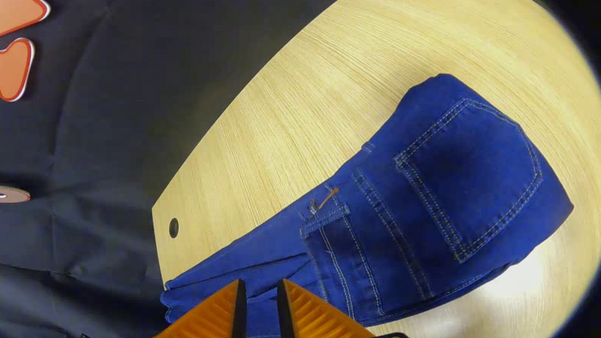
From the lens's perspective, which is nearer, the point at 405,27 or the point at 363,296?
the point at 363,296

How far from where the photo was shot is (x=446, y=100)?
179mm

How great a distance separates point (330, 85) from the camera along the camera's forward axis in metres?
0.32

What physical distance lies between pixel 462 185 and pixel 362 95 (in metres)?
0.18

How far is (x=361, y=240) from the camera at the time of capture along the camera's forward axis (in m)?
0.20

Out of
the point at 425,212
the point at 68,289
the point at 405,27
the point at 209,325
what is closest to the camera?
the point at 209,325

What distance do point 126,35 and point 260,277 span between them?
413 millimetres

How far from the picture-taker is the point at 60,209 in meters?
0.39

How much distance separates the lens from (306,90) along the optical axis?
348 millimetres

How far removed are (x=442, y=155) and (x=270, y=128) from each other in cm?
26.7

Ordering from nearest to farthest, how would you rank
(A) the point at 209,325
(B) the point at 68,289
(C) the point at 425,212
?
(A) the point at 209,325 → (C) the point at 425,212 → (B) the point at 68,289

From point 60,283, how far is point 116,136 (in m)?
0.60

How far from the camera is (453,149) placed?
17.1 centimetres

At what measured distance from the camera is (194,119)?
17.25 inches

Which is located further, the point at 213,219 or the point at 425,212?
the point at 213,219

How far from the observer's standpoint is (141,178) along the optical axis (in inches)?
19.39

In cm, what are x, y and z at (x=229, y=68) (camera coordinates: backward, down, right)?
(-37.4, -20.0, -11.4)

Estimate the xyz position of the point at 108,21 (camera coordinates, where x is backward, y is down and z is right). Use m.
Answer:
(-0.175, -0.223, -0.223)

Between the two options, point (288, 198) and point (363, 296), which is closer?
point (363, 296)

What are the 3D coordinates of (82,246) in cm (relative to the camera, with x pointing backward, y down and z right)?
(-45.4, 25.6, -62.3)

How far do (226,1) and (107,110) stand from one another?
271 mm

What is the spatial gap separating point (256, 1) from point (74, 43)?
266mm

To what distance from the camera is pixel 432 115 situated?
0.19m
